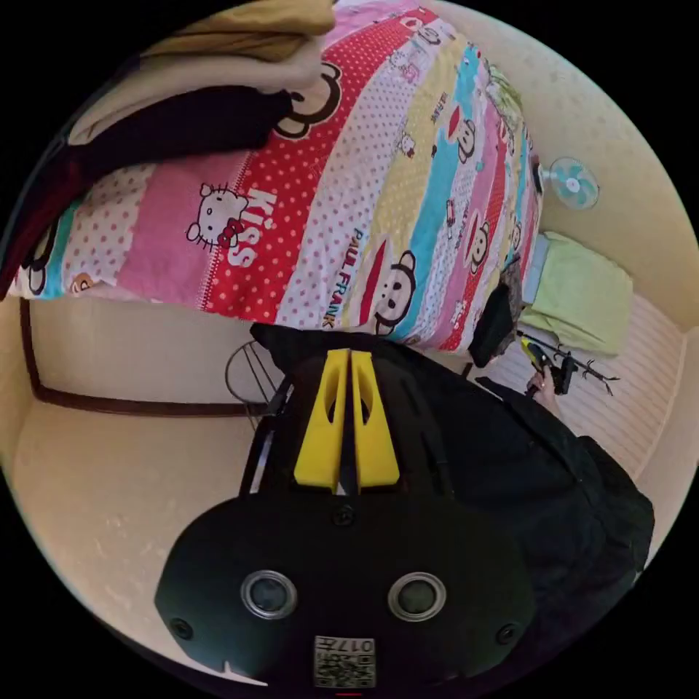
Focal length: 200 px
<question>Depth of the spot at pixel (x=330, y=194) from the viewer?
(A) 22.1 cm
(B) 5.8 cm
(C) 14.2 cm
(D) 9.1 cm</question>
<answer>(A) 22.1 cm</answer>
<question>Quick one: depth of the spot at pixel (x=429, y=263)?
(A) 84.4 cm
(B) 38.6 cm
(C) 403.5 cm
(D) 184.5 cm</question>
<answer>(B) 38.6 cm</answer>
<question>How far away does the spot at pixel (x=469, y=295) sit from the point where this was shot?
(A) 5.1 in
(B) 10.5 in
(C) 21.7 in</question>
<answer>(C) 21.7 in</answer>
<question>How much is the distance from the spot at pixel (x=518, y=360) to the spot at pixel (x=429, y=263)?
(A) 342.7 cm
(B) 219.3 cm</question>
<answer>(B) 219.3 cm</answer>
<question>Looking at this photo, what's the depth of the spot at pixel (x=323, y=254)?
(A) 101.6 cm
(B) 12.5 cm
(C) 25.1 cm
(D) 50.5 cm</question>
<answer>(C) 25.1 cm</answer>
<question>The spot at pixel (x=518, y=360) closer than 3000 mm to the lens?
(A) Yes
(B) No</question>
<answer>(A) Yes</answer>
